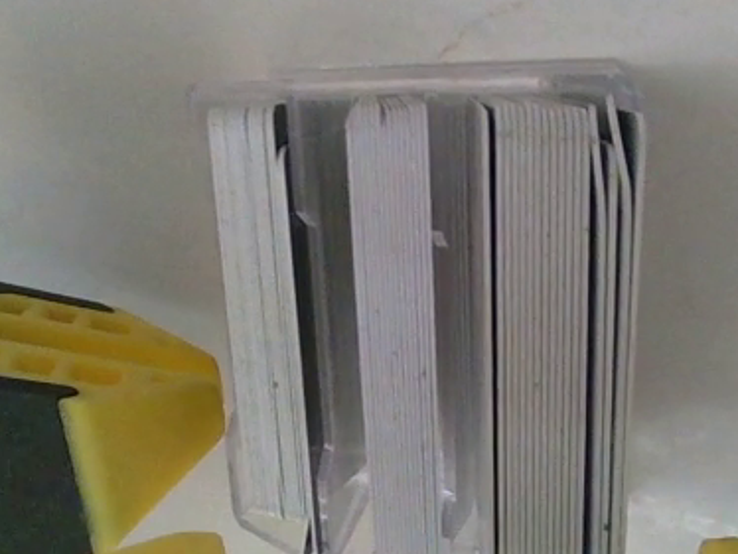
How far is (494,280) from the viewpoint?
10.8cm

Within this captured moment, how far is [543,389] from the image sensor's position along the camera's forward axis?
10.8cm

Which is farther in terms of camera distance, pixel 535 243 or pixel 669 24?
pixel 669 24

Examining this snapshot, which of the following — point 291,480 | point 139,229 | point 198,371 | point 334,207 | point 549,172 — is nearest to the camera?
point 549,172

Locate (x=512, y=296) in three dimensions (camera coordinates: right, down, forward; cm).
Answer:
(2.0, 0.3, 10.7)

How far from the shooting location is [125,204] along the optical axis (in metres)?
0.255

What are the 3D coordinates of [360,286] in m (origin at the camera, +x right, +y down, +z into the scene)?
(-0.001, 0.002, 0.127)

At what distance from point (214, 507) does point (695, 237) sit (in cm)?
18.6

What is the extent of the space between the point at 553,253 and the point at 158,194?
0.556ft

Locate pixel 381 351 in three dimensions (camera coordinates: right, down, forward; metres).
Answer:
(0.002, 0.012, 0.128)

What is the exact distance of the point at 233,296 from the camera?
157mm

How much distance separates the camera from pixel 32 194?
283 mm

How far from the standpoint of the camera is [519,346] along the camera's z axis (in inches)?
4.26

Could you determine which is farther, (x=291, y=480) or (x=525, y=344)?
(x=291, y=480)

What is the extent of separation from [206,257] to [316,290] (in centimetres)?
10.1

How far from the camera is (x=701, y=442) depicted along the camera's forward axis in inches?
6.41

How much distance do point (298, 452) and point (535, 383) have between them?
0.063m

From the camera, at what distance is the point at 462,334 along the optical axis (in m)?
0.119

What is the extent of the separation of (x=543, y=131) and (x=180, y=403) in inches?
4.24

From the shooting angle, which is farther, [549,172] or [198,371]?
[198,371]

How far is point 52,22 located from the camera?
0.255m

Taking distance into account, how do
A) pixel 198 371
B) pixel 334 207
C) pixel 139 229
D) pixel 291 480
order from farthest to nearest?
pixel 139 229, pixel 198 371, pixel 291 480, pixel 334 207

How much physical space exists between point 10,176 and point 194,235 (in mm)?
91
